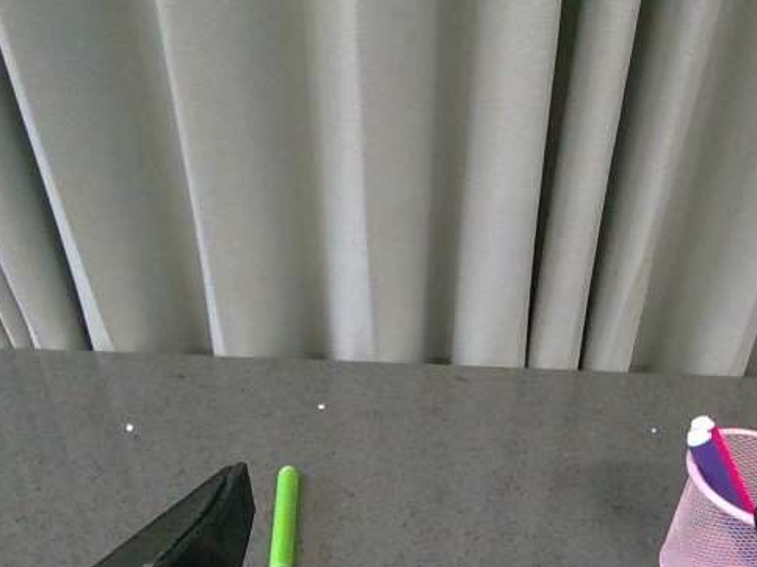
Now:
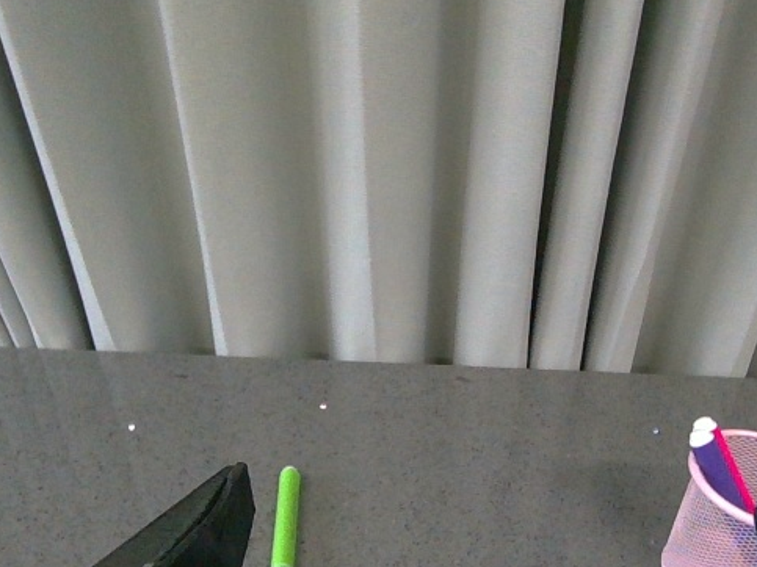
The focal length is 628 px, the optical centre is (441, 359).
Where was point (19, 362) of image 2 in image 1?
[17, 363]
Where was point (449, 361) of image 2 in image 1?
[447, 360]
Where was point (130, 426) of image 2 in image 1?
[128, 427]
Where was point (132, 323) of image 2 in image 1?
[130, 324]
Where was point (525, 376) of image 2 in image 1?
[523, 376]
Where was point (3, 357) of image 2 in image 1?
[1, 358]
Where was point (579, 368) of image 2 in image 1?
[577, 368]
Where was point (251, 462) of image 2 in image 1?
[250, 462]
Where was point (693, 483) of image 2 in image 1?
[691, 482]
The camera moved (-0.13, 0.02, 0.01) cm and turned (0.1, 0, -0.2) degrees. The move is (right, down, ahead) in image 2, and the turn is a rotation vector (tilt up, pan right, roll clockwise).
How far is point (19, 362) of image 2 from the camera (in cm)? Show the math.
Same point in image 1: (17, 363)
Lens distortion: small
Without the rotation = (17, 363) rotated by (-0.1, 0, 0.2) degrees = (17, 363)
Shift in x = 17 - 19 = -2 px, too small to triangulate
Depth ≈ 63.2 cm
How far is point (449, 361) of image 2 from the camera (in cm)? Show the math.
Same point in image 1: (447, 360)
Lens distortion: small
Without the rotation = (447, 360) rotated by (-0.1, 0, 0.2) degrees = (447, 361)
Shift in x = 447 - 449 = -2 px, too small to triangulate
Depth ≈ 69.7 cm
